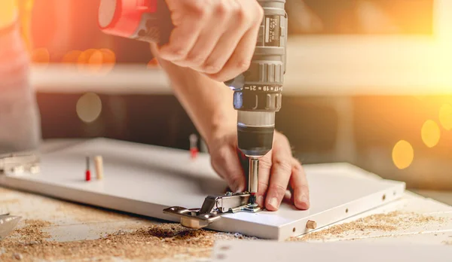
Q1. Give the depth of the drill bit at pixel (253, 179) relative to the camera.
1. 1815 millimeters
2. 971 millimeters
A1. 2.

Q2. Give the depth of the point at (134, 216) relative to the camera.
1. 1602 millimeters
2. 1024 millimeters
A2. 2.

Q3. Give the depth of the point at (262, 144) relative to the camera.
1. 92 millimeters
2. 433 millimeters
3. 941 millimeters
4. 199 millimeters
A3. 3.

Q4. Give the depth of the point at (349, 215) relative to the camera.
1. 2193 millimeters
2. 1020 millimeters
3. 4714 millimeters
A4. 2.

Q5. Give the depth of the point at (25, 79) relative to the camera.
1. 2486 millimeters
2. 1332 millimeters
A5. 2.

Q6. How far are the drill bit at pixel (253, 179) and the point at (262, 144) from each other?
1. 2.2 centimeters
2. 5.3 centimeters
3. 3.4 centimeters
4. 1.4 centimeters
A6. 2.

